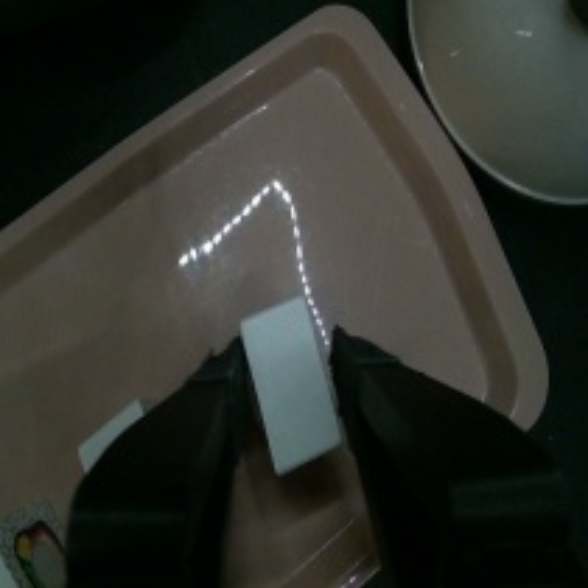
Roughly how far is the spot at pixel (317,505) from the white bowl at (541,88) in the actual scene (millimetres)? 153
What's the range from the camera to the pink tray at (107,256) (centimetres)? 17.6
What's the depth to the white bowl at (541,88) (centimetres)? 18.2
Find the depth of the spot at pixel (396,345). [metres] 0.175
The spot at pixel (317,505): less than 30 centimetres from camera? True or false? True.
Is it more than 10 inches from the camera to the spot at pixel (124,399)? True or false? False.
